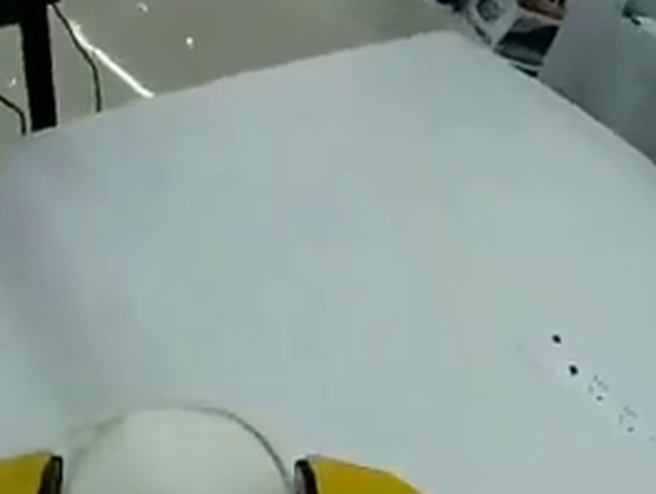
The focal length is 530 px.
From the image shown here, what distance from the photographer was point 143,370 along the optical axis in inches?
12.83

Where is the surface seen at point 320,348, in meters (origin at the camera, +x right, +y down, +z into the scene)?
(-0.004, 0.073, 0.380)

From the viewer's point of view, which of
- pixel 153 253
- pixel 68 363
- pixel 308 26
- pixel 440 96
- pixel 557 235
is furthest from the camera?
pixel 308 26

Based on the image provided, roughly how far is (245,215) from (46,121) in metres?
0.330

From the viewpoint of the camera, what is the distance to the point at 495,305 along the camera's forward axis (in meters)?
0.460

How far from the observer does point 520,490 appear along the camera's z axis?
0.335 metres

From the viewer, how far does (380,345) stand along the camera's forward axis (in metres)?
0.395

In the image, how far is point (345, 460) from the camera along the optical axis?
0.322 m

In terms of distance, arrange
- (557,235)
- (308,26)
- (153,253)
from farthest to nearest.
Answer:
(308,26), (557,235), (153,253)

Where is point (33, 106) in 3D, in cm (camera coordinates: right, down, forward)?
(-36.0, -17.7, 55.9)

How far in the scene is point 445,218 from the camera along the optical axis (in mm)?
532

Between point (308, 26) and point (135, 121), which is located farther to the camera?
point (308, 26)

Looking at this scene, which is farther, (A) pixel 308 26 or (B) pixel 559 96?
(A) pixel 308 26

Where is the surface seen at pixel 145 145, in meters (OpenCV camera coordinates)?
(-0.180, -0.101, 0.494)

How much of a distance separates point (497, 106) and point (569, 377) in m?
0.490

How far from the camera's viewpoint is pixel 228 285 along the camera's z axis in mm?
397

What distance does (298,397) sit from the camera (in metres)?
0.345

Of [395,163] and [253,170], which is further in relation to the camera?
[395,163]

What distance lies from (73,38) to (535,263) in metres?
2.409

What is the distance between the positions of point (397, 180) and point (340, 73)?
24.2 centimetres

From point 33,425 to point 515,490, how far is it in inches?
12.94

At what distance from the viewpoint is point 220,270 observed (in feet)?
1.332

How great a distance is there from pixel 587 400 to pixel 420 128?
390 mm
